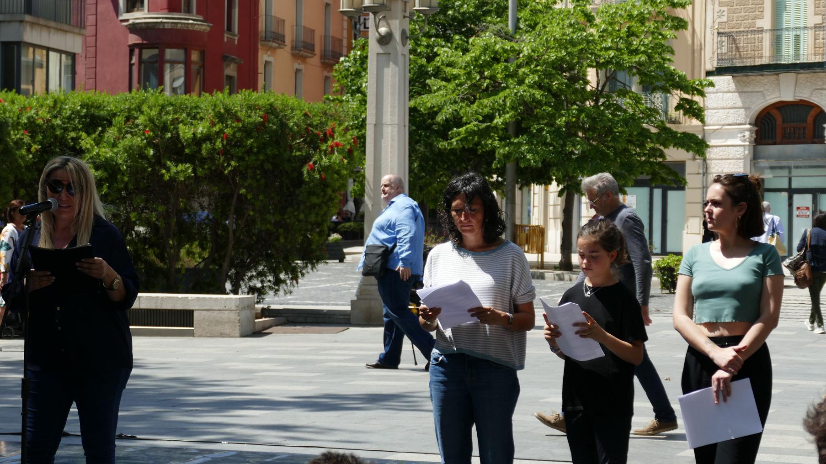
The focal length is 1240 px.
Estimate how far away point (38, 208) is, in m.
5.195
